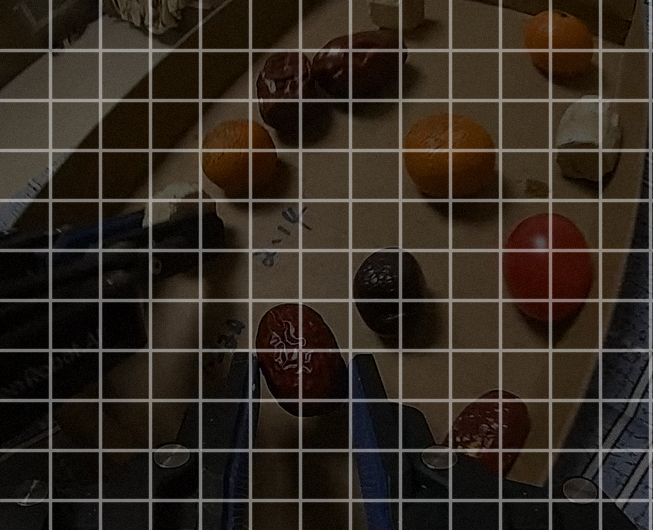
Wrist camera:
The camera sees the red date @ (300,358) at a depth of twelve centimetres.
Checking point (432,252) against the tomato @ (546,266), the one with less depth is the tomato @ (546,266).
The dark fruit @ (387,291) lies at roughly thirteen centimetres from the camera.
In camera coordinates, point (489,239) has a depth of sixteen centimetres.
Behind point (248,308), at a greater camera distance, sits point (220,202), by three centimetres.
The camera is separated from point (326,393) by twelve centimetres.
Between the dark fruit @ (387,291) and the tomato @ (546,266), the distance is five centimetres.
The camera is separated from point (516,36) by twenty-two centimetres.
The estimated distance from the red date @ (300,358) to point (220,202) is nine centimetres.
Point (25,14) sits two hundred twenty-one centimetres from the camera.
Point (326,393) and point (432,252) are seven centimetres apart.
